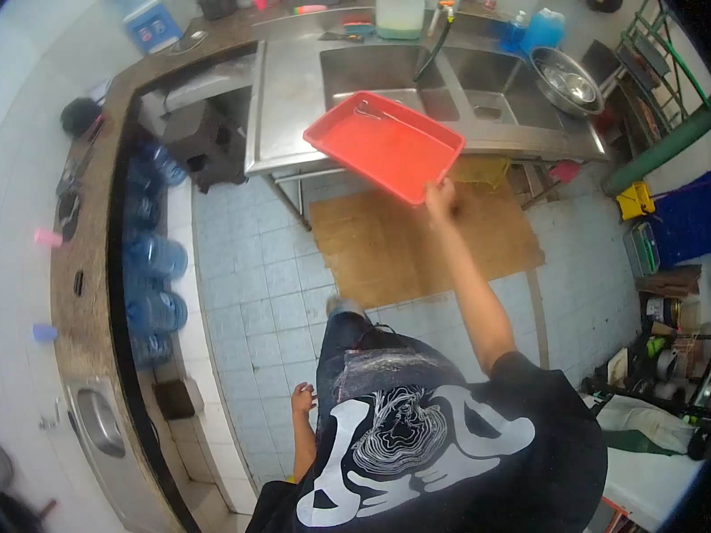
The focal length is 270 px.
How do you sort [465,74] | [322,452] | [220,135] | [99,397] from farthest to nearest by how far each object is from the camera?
[220,135] → [465,74] → [99,397] → [322,452]

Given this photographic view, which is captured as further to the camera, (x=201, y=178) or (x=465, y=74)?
(x=201, y=178)

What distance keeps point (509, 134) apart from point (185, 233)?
6.340 feet

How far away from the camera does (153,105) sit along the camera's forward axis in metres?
1.159

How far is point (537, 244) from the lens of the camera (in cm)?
162.4

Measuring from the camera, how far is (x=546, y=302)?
4.939 feet

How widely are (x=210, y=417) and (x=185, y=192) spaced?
158.6cm

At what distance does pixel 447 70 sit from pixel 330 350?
109.7 cm

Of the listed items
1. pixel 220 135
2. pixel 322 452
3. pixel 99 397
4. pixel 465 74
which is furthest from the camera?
pixel 220 135

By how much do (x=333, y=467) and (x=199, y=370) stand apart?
157.8cm

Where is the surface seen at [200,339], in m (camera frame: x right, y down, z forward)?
(-0.959, 0.464, 1.470)

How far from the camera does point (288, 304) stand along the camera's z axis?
157.7 cm

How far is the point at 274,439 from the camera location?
4.684ft

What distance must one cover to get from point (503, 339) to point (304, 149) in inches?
30.11

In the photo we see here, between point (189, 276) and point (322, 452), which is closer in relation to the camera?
point (322, 452)

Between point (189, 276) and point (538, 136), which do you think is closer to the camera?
point (538, 136)

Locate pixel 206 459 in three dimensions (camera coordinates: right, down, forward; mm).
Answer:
(-1002, 1366, 1335)

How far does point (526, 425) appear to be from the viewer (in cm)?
20.8

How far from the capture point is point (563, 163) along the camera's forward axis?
38.15 inches

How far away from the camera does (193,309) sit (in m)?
1.472

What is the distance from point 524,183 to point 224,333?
216.9cm

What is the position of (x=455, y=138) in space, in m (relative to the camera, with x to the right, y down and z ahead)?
(0.262, -0.325, 0.616)

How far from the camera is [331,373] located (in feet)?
1.916
